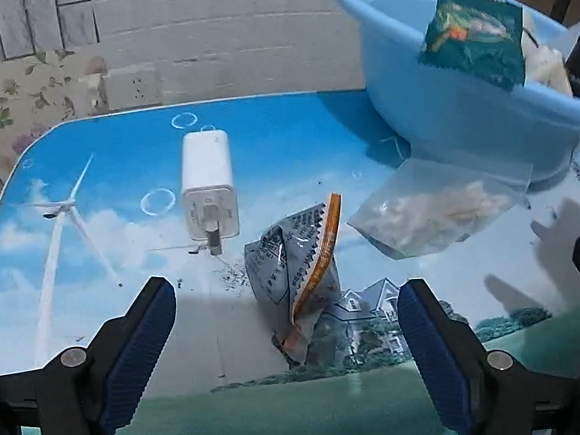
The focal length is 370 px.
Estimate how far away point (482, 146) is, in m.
0.19
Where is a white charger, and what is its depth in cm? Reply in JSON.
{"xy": [206, 186], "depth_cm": 16.4}
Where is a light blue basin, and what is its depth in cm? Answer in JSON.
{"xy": [463, 120], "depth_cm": 18.6}
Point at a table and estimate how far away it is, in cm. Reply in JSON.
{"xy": [223, 414], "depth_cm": 12.7}
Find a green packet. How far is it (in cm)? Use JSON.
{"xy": [475, 36], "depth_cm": 14.5}
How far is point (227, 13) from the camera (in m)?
0.64
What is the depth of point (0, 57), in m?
0.55
